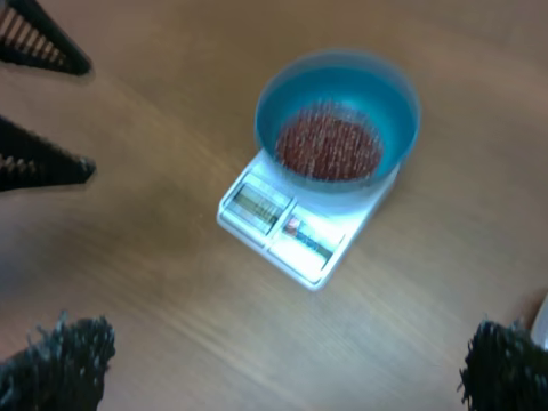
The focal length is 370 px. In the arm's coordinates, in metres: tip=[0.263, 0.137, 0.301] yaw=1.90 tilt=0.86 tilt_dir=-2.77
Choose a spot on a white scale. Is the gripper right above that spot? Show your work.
White scale: pixel (300, 224)
Where the gripper would land: (309, 366)
Offset right in the image ~ -0.007 m
Offset up in the image ~ 0.148 m
Image right, in the arm's axes = (cos(yaw), sin(yaw)) = (cos(1.90), sin(1.90)) = (-0.323, 0.946)
Image up, in the arm's axes = (-sin(yaw), cos(yaw)) = (-0.946, -0.323)
Move = offset right * image right + offset up * image up = -0.007 * (-0.323, 0.946) + 0.148 * (-0.946, -0.323) = (-0.138, -0.054) m
New position = tip + move = (0.263, 0.137) + (-0.138, -0.054) = (0.125, 0.083) m
Distance to move = sqrt((-0.138)**2 + (-0.054)**2) = 0.148 m
Lined up (within 0.02 m)? 0.148 >= 0.02, so no
